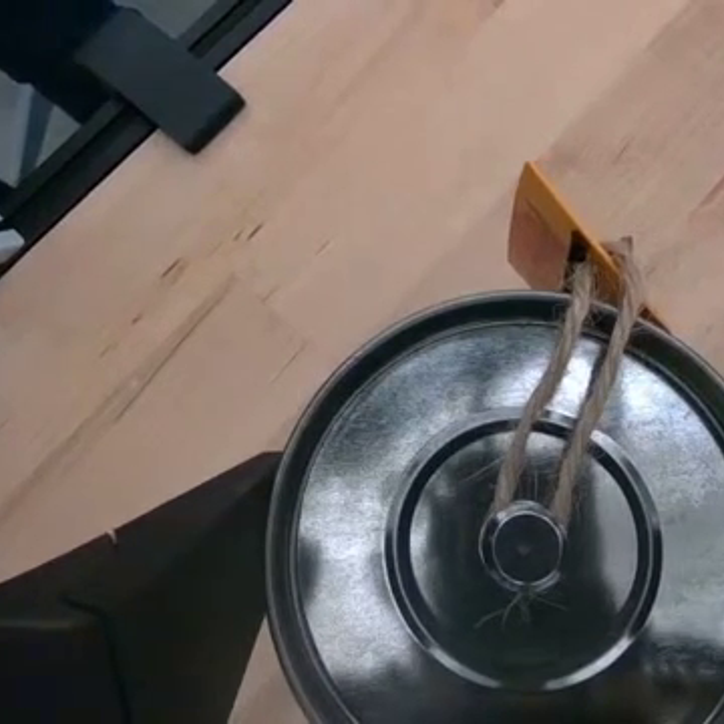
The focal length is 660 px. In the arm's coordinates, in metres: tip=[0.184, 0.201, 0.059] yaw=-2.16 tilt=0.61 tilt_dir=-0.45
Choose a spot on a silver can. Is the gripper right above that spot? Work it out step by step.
Silver can: at (531, 511)
Spot straight below the gripper: (518, 480)
Offset right in the image ≈ 0.003 m
Offset up in the image ≈ -0.006 m
Image right, in the arm's axes = (cos(yaw), sin(yaw)) = (cos(-2.16), sin(-2.16)) = (-0.556, -0.831)
Image up, in the arm's axes = (-sin(yaw), cos(yaw)) = (0.831, -0.556)
Move = offset right · image right + offset up · image up = 0.003 · (-0.556, -0.831) + (-0.006) · (0.831, -0.556) = (-0.007, 0.001) m
Goal = tip + move = (0.184, 0.201) + (-0.007, 0.001) = (0.177, 0.202) m
Distance to move = √((-0.007)² + 0.001²) = 0.007 m
Lined up (within 0.02 m)? 0.007 < 0.02, so yes
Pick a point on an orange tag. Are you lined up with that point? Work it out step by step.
Orange tag: at (544, 222)
Spot straight below the gripper: (518, 480)
Offset right in the image ≈ 0.007 m
Offset up in the image ≈ 0.049 m
Image right, in the arm's axes = (cos(yaw), sin(yaw)) = (cos(-2.16), sin(-2.16)) = (-0.556, -0.831)
Image up, in the arm's axes = (-sin(yaw), cos(yaw)) = (0.831, -0.556)
Move = offset right · image right + offset up · image up = 0.007 · (-0.556, -0.831) + 0.049 · (0.831, -0.556) = (0.037, -0.033) m
Goal = tip + move = (0.184, 0.201) + (0.037, -0.033) = (0.221, 0.168) m
Distance to move = √(0.037² + (-0.033)²) = 0.050 m
Lined up (within 0.02 m)? 0.050 ≥ 0.02, so no
